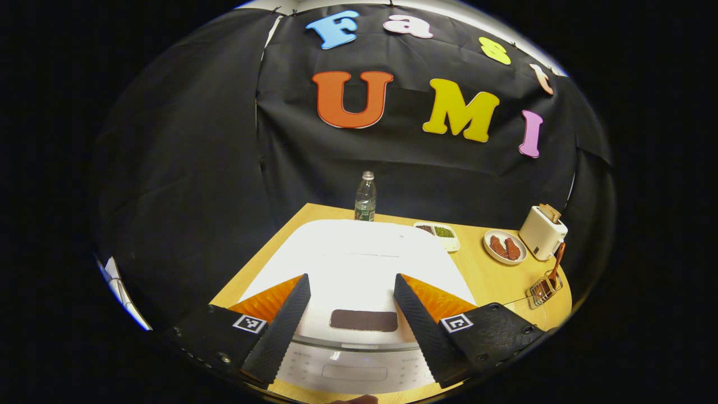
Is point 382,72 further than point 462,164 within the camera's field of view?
No

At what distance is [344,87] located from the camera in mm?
545

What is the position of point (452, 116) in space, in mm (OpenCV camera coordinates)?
(367, -383, 553)

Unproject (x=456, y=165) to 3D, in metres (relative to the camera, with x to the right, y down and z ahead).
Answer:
(0.411, -0.181, 0.652)

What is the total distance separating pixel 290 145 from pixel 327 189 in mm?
270

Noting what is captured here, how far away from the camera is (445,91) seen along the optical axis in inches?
19.67

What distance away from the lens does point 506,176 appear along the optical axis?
0.628 m

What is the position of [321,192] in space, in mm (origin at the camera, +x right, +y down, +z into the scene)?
(-163, -57, 776)

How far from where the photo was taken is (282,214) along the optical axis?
86.3cm

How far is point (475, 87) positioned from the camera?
45.6 centimetres

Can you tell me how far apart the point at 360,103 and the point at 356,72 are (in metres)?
0.159

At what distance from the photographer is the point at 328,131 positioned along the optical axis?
2.095 feet

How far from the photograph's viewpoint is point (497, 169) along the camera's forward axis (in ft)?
2.048

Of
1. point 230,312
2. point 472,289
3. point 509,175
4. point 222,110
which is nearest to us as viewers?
point 230,312

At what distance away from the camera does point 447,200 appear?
735mm

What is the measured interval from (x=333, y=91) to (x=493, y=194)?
87.5 centimetres

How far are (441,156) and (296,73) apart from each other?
0.718 metres

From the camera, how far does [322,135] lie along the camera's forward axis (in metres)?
0.649

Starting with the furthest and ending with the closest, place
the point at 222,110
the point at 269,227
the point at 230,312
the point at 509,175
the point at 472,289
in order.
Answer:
the point at 269,227 > the point at 509,175 > the point at 222,110 > the point at 472,289 > the point at 230,312

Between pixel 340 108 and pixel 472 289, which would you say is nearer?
pixel 472 289

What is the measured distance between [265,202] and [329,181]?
35.5 centimetres

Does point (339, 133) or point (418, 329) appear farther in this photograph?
point (339, 133)

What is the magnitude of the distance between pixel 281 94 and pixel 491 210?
1.142m
